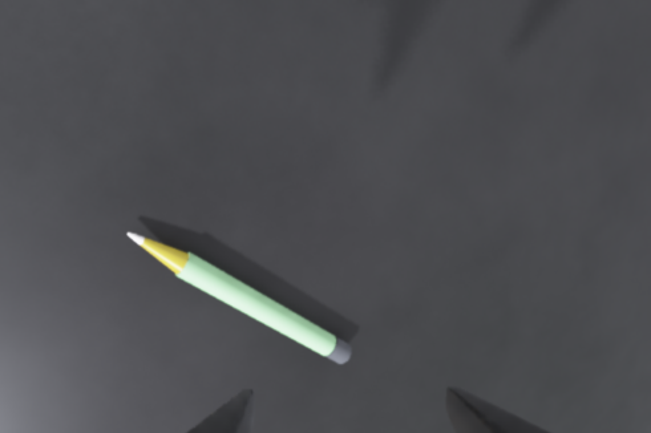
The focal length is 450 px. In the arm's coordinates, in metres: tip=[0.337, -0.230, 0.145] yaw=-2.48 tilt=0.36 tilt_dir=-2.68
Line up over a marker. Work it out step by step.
Marker: at (247, 299)
Spot straight below the gripper: (257, 285)
Gap right in the picture ≈ -0.007 m
Gap up in the picture ≈ -0.002 m
Picture right, in the arm's axes = (cos(yaw), sin(yaw)) = (cos(-2.48), sin(-2.48)) = (-0.789, -0.614)
Picture up, in the arm's axes = (-sin(yaw), cos(yaw)) = (0.614, -0.789)
Move = gap right · picture right + gap up · picture up = -0.007 · (-0.789, -0.614) + (-0.002) · (0.614, -0.789) = (0.004, 0.006) m
Goal = tip + move = (0.337, -0.230) + (0.004, 0.006) = (0.341, -0.224) m
Distance to move = √(0.004² + 0.006²) = 0.007 m
Lined up already (within 0.02 m)? 0.007 < 0.02, so yes
